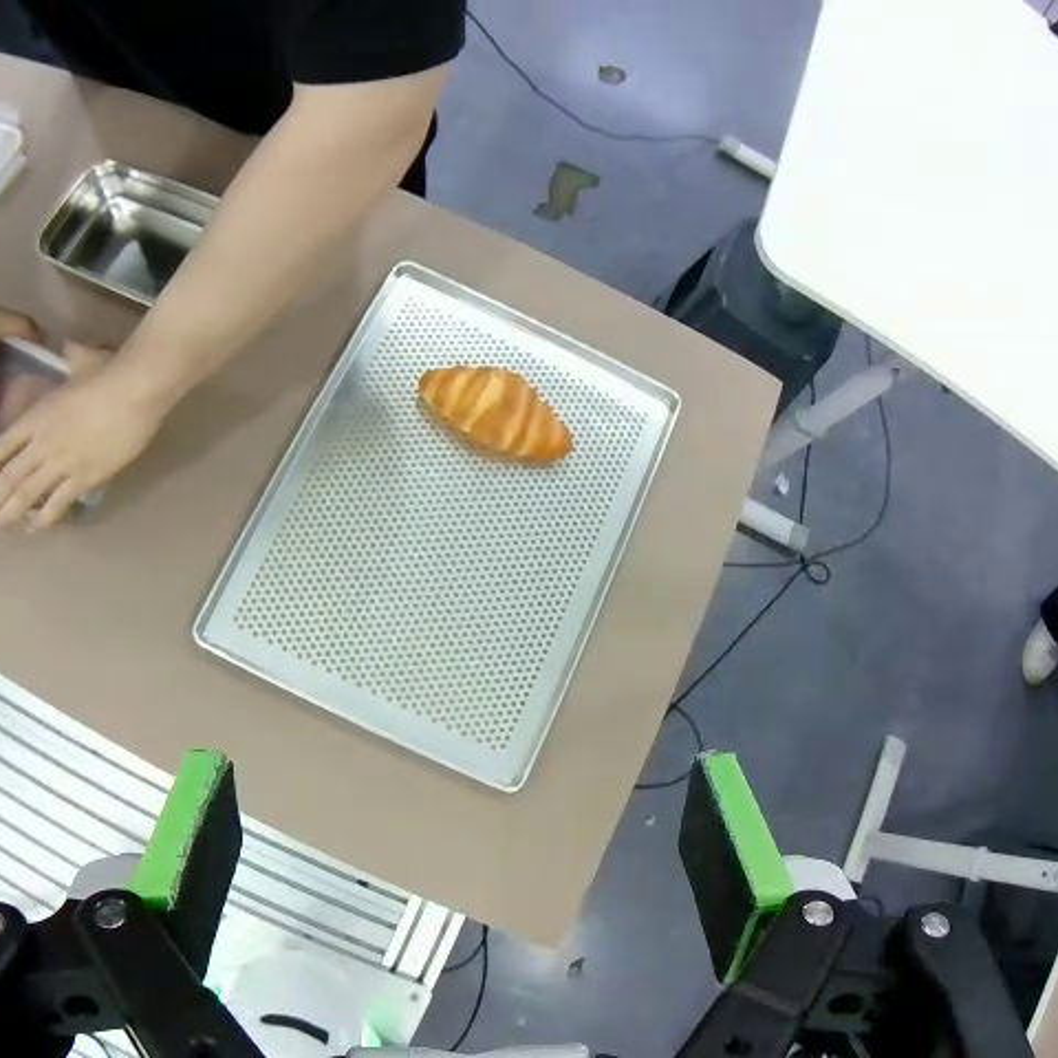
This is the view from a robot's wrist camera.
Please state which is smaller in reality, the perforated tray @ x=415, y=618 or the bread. the bread
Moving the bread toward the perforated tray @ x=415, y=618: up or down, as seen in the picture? down
